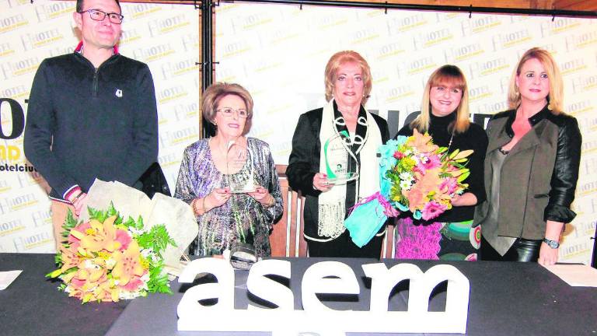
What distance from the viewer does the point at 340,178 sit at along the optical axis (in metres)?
2.46

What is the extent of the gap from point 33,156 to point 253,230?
3.79 feet

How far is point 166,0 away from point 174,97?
2.29 ft

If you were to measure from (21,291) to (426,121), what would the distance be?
81.4 inches

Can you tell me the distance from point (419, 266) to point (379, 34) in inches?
83.0

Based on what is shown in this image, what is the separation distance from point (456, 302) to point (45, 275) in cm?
145

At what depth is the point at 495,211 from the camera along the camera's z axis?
250 centimetres

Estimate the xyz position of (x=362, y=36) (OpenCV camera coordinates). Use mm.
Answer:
(486, -993, 3455)

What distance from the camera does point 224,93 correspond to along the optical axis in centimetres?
252

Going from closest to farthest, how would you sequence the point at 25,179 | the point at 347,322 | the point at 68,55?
the point at 347,322 → the point at 68,55 → the point at 25,179

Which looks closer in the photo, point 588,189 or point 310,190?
point 310,190

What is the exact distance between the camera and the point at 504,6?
4.03m

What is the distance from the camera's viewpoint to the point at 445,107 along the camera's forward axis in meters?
2.54

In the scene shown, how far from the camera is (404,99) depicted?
139 inches

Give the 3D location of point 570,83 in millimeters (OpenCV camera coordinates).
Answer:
(2122, -659, 3559)

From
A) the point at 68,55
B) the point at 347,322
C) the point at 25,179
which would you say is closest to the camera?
the point at 347,322

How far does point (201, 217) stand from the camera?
2.42 metres

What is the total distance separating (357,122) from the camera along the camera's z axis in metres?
2.64

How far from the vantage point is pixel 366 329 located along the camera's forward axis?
1.39 m

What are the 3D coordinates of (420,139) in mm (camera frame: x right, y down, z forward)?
(543, -127, 2035)

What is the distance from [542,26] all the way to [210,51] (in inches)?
99.7

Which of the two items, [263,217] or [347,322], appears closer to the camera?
[347,322]
